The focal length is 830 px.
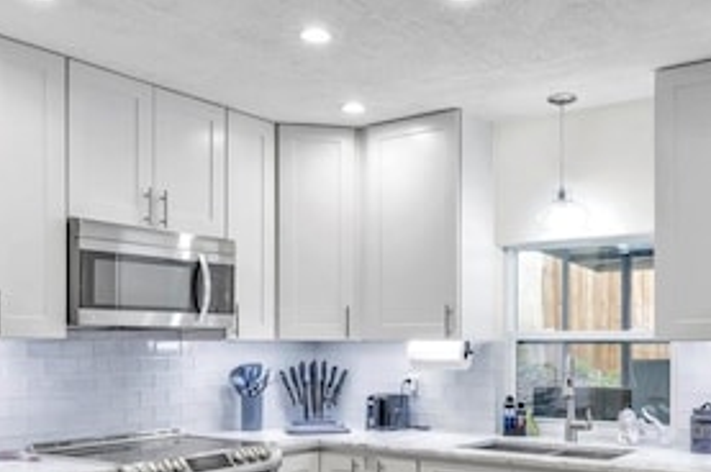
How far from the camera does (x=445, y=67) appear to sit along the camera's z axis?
3.51 meters

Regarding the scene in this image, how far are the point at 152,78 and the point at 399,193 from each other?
127 cm

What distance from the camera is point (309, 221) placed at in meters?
4.38

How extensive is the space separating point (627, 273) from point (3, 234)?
2.67 meters

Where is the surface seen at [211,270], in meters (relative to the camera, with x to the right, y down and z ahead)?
(-0.64, 0.17, 3.91)

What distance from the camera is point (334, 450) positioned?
3928 millimetres

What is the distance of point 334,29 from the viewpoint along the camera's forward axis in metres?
3.15

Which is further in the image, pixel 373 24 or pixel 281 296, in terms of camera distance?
pixel 281 296

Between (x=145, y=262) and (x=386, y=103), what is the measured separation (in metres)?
1.34

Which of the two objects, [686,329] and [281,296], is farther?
[281,296]

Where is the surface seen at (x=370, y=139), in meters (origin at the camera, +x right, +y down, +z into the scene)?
(0.10, -0.48, 4.44)

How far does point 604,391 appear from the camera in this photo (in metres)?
3.87

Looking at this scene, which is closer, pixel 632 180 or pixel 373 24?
pixel 373 24

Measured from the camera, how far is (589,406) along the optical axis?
389 cm

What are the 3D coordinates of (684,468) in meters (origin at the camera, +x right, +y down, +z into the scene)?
(1.21, 0.85, 2.89)

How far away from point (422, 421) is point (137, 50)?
229 centimetres

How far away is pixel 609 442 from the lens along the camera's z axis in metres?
3.73

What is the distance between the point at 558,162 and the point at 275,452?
6.38 ft

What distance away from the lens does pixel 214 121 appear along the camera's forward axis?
409 centimetres

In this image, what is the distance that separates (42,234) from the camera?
3.36m

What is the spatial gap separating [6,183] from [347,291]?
1703 millimetres
